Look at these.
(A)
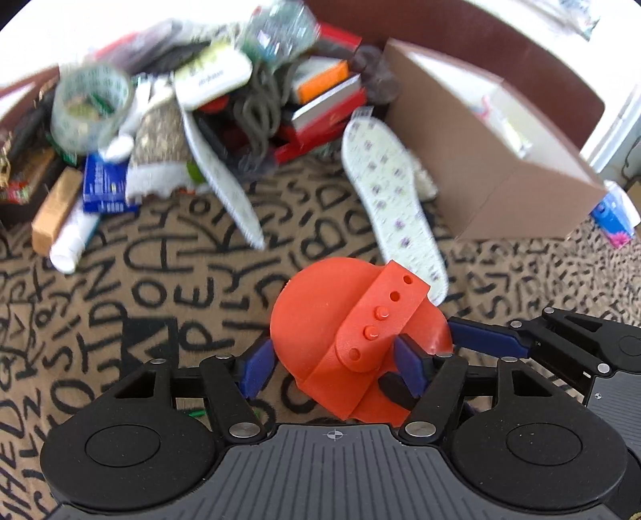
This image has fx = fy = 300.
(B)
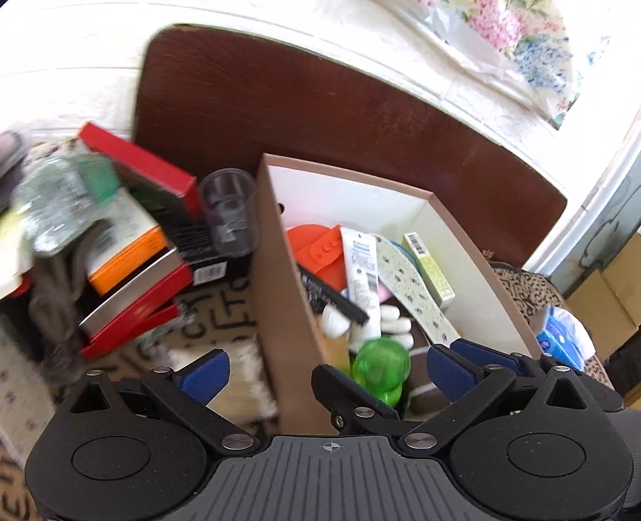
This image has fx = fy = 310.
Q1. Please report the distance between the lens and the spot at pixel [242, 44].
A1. Approximately 25.6 cm

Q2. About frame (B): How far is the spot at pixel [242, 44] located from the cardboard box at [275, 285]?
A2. Approximately 24.7 cm

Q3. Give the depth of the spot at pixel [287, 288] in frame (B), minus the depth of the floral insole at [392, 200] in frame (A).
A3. -4.5 cm

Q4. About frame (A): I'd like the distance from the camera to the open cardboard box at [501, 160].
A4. Approximately 22.0 cm

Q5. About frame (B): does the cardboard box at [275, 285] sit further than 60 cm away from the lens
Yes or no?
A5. No

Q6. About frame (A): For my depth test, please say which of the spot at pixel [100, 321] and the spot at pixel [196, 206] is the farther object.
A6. The spot at pixel [196, 206]

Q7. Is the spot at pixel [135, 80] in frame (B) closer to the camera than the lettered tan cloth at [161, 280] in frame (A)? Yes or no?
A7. No

